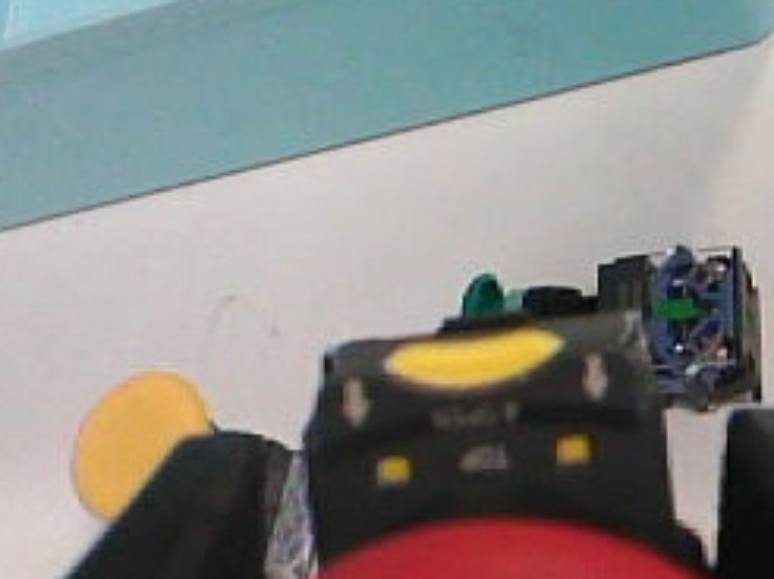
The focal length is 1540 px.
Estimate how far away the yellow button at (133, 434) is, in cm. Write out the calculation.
Actual span ≈ 3.5 cm
Edge pixels: (77, 486), (189, 384)
Apparent span = √((189 − 77)² + (486 − 384)²) = 151 px
Depth = focal length × actual span ÷ apparent span = 1540 × 3.5 ÷ 151 = 35.7 cm
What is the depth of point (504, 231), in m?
0.46
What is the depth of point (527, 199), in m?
0.46
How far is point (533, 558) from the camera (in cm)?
8.0
